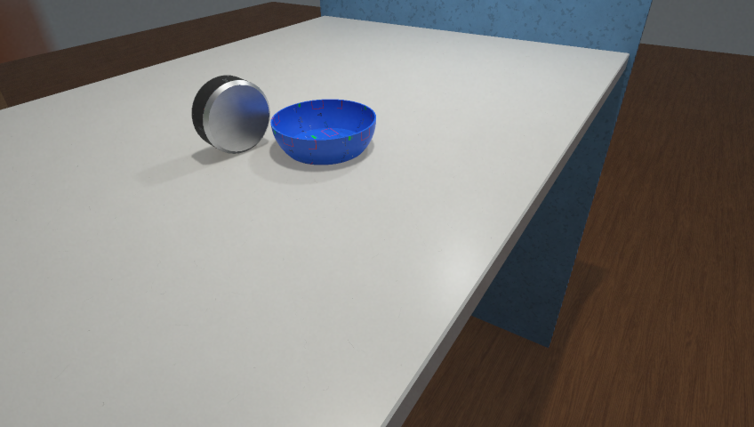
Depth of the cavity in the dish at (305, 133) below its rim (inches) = 1.3 inches
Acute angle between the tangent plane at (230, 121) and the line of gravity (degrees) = 0 deg
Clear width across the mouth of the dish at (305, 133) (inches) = 4.7 inches
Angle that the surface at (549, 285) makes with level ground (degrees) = 90 deg
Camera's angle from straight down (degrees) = 56 deg
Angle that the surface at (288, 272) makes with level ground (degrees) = 0 deg
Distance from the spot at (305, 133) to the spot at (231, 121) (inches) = 3.8 inches
